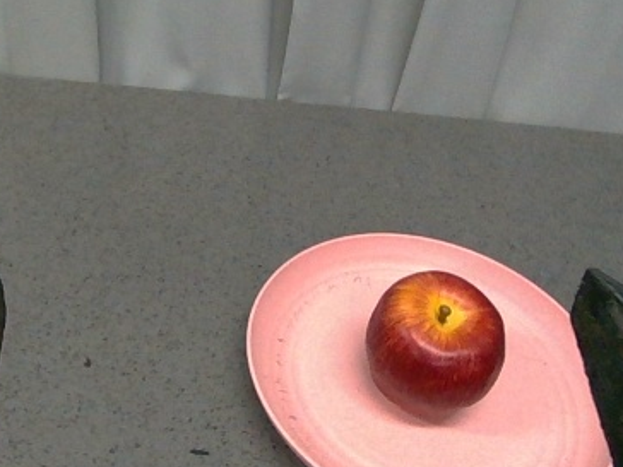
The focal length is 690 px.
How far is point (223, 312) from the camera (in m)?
0.484
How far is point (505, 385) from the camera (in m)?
0.433
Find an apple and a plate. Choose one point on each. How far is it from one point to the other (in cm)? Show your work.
Apple: pixel (435, 334), depth ≈ 38.2 cm
Plate: pixel (519, 462), depth ≈ 39.1 cm
Difference across the image ≈ 9.3 cm
Depth difference = 39.1 − 38.2 = 0.9 cm
Total distance = √(difference across the image² + depth difference²) = √(9.3² + 0.9²) = 9.3 cm
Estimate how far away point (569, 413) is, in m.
0.414
